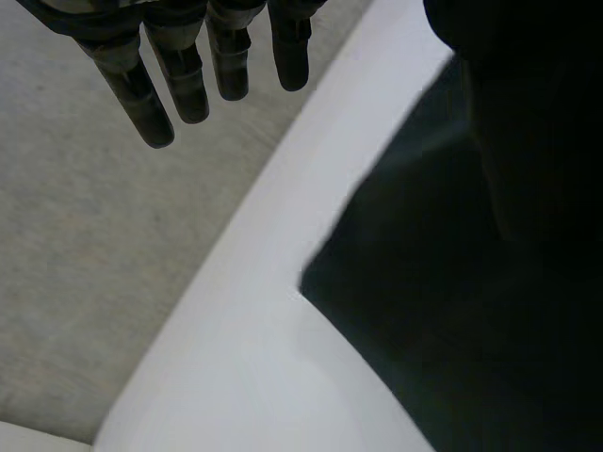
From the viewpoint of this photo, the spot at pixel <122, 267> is 0.569 metres away.
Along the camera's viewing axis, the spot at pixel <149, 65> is 0.541 metres out.
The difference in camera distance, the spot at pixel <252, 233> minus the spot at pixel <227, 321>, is 0.101 metres.
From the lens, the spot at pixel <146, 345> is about 0.599 metres away.
